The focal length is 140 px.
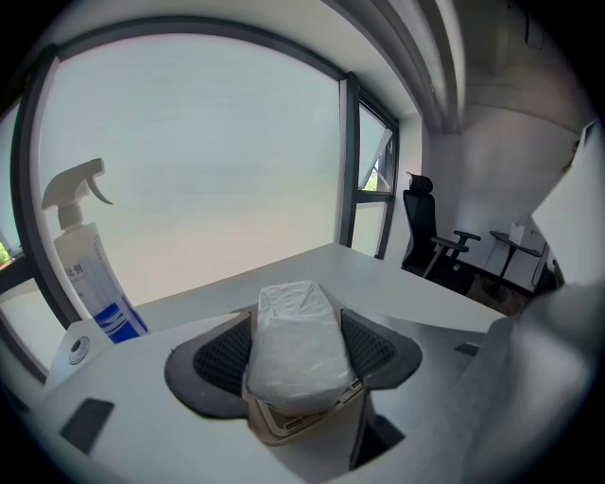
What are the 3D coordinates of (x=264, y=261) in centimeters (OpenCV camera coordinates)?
(-19.4, 10.5, 73.9)

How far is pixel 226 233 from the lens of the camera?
22.62 inches

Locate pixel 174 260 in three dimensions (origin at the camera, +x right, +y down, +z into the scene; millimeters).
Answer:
(-508, 76, 461)

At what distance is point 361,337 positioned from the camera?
2.51 inches

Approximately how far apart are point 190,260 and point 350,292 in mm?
606

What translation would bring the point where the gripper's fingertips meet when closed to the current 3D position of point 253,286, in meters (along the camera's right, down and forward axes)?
(-0.102, 0.038, 0.162)

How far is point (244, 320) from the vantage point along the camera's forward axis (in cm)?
7.5

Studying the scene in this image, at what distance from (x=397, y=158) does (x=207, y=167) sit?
1.687 meters

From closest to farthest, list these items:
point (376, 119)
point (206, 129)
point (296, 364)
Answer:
point (296, 364) → point (206, 129) → point (376, 119)

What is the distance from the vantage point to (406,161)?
115.5cm

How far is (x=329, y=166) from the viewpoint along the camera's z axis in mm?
816

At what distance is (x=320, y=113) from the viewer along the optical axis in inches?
26.17

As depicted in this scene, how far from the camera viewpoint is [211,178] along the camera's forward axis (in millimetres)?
473

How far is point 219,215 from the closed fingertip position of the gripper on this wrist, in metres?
0.571

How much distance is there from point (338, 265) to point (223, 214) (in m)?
0.492

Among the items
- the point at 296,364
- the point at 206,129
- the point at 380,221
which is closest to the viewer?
the point at 296,364

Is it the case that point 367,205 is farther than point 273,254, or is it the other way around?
point 367,205

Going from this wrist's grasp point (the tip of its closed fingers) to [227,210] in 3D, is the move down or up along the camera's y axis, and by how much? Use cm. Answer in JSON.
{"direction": "up", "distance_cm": 18.4}

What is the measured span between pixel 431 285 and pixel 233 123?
834mm

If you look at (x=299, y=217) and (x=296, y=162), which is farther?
(x=299, y=217)

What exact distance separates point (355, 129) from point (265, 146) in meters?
0.604

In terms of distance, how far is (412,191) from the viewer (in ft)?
2.987

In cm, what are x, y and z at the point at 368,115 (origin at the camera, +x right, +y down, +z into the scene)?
(59.0, -110.4, 93.6)

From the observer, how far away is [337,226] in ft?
3.312

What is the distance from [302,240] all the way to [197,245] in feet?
1.834

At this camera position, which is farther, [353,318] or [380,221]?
[380,221]

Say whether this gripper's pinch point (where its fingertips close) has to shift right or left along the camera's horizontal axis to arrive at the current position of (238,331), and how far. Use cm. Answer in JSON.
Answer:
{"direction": "left", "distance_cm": 4.2}
